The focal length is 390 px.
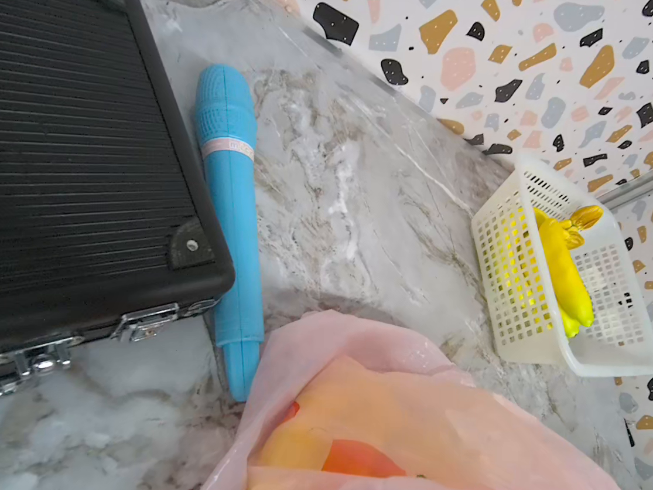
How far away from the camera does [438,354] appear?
0.343 meters

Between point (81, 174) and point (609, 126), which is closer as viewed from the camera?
point (81, 174)

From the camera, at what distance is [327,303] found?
34.9 centimetres

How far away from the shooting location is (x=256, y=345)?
0.893ft

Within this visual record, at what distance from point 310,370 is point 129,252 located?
4.88 inches

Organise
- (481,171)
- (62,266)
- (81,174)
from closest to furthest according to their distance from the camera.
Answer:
(62,266) < (81,174) < (481,171)

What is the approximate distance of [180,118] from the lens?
0.268 metres

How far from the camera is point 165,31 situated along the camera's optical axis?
1.199 feet

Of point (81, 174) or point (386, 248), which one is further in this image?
point (386, 248)

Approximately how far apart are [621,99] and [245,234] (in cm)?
63.7

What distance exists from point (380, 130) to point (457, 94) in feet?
0.602

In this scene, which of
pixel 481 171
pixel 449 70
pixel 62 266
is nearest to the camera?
pixel 62 266

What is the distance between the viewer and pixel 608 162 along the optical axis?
0.709 meters

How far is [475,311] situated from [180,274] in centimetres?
37.2

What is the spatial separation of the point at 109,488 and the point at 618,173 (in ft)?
2.975

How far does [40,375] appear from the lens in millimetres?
225

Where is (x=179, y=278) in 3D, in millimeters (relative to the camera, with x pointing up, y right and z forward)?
(-18, -76, 222)

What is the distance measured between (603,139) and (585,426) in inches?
18.27

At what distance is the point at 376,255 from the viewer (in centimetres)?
40.8

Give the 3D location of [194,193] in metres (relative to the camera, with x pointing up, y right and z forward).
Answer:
(0.026, -0.075, 0.251)

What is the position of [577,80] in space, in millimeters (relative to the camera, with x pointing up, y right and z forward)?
(226, 373, 568)

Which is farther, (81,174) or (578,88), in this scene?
(578,88)

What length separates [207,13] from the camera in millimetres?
401
